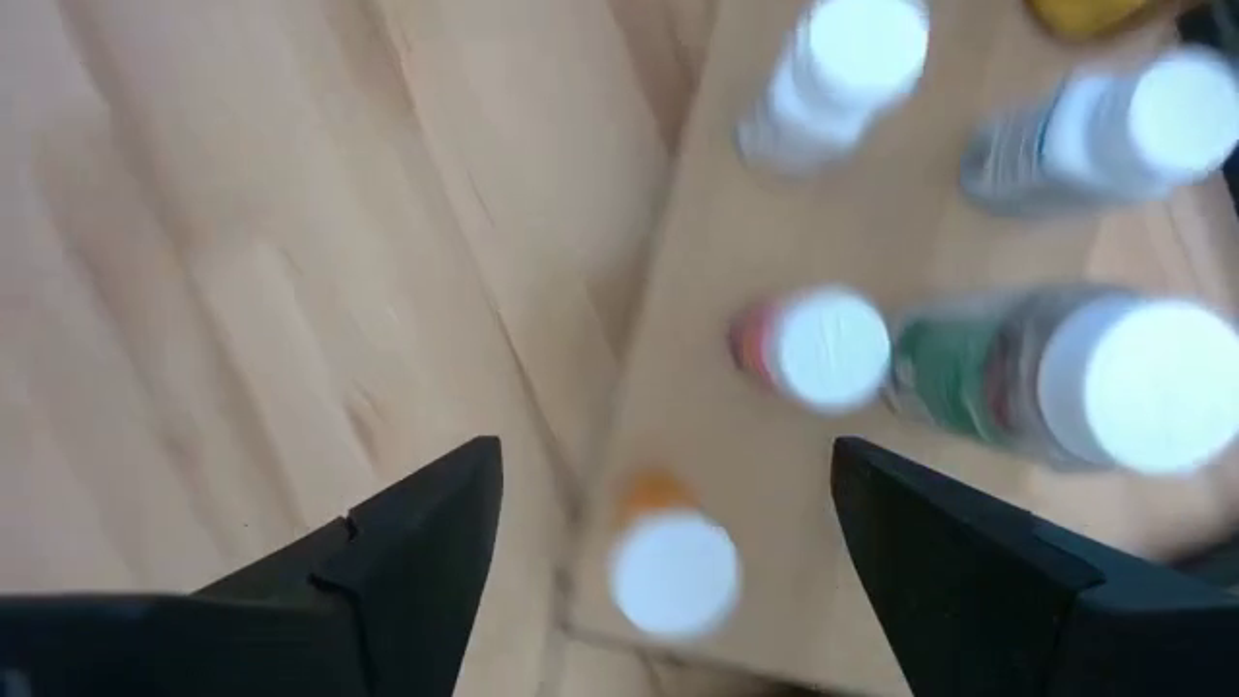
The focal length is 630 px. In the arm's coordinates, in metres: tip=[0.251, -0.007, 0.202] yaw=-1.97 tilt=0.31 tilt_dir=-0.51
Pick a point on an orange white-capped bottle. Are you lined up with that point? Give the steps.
Orange white-capped bottle: at (674, 568)
Going straight down, the gripper lands at: (624, 374)
Offset right in the picture: about 0.013 m
Offset up in the picture: about -0.057 m
Picture right, in the arm's axes = (cos(yaw), sin(yaw)) = (cos(-1.97), sin(-1.97)) = (-0.389, -0.921)
Picture up, in the arm's axes = (-sin(yaw), cos(yaw)) = (0.921, -0.389)
Move = offset right * picture right + offset up * picture up = 0.013 * (-0.389, -0.921) + (-0.057) * (0.921, -0.389) = (-0.058, 0.010) m
Target = tip + move = (0.251, -0.007) + (-0.058, 0.010) = (0.193, 0.003) m
Distance to move = sqrt((-0.058)^2 + 0.010^2) = 0.059 m
Lined up (within 0.02 m)? 0.059 >= 0.02, so no
